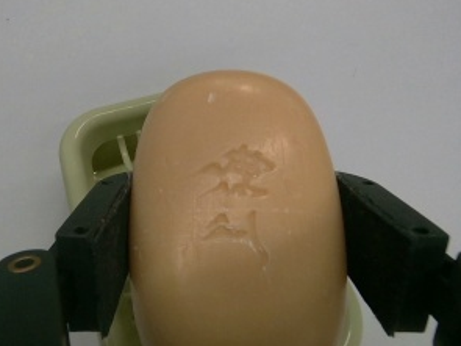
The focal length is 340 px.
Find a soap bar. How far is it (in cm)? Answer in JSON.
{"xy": [239, 262], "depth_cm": 7.2}
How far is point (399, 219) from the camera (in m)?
0.07
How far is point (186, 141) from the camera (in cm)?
8.2
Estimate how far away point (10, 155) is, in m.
0.17
